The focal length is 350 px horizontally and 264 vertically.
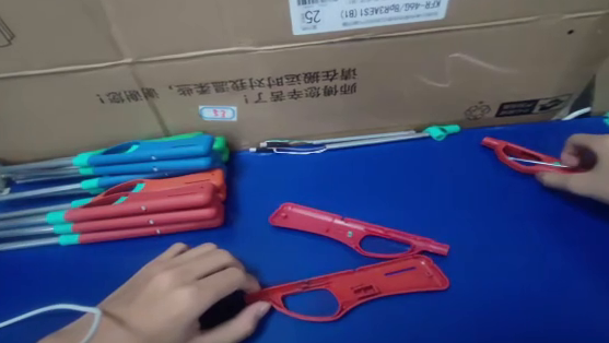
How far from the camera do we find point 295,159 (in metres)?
0.428

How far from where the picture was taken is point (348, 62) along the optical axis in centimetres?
36.2

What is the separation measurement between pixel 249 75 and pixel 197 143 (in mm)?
111

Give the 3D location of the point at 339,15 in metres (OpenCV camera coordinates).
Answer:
(0.032, -0.192, 0.313)

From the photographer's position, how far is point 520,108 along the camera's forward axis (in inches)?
17.84

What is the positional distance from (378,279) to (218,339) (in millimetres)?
128

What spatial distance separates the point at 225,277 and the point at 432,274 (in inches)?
6.27

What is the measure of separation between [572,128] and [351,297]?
0.393m

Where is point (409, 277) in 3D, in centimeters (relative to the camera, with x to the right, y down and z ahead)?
(7.9, 10.7, 28.9)

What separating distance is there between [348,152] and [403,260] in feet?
0.622

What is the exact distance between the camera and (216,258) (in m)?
0.257

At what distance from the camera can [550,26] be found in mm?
351

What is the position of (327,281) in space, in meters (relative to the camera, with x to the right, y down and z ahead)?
(0.017, 0.112, 0.288)

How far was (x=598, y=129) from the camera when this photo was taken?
17.80 inches

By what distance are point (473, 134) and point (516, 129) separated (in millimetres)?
53

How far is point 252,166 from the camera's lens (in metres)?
0.423

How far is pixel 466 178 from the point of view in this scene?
384 millimetres

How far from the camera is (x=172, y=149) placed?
355 millimetres
